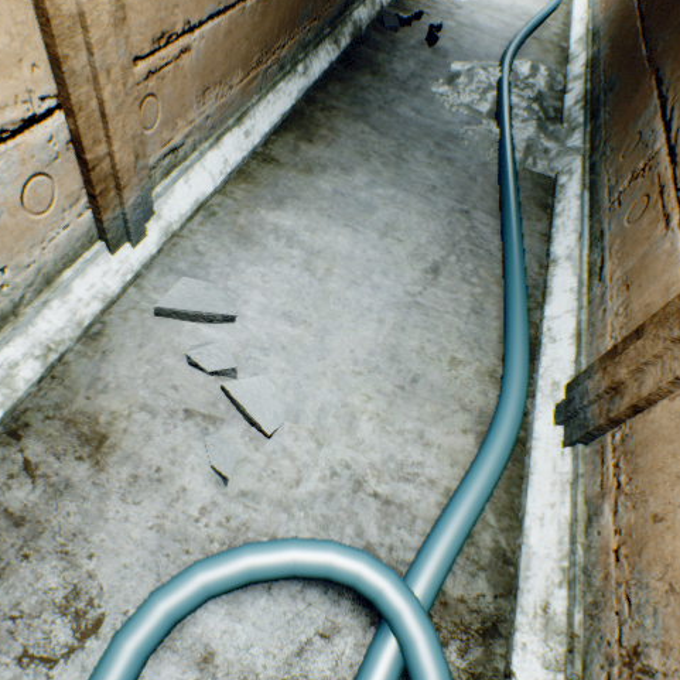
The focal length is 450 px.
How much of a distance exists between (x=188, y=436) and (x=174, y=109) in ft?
3.81

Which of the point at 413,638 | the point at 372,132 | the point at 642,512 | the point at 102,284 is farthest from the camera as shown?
the point at 372,132

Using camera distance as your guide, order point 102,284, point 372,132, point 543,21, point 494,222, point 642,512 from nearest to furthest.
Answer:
point 642,512
point 102,284
point 494,222
point 372,132
point 543,21

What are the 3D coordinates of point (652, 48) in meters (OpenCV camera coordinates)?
(1.53, -1.43, 2.32)

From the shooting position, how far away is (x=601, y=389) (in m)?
1.37

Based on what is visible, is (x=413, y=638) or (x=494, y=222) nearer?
(x=413, y=638)

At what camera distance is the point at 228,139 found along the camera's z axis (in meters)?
2.05

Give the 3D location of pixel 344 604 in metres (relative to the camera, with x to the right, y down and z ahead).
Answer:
(0.01, 0.70, 1.19)

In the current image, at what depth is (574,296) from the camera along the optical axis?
191 centimetres

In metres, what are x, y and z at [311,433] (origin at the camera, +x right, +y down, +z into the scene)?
(-0.09, 0.30, 1.44)

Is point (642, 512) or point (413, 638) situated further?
point (642, 512)

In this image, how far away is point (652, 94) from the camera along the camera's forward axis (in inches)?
82.0

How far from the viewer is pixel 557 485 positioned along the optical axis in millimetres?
1408

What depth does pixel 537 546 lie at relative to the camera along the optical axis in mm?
1322

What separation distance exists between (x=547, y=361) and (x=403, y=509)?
0.84 m

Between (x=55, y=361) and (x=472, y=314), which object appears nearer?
(x=55, y=361)

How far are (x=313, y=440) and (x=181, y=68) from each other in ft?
4.43

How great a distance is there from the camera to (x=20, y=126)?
3.40ft

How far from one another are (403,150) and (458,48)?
5.42ft

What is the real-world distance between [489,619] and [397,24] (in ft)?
12.5

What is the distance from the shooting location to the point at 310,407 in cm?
149

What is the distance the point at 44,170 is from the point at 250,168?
3.70 ft

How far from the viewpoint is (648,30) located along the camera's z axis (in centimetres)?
249
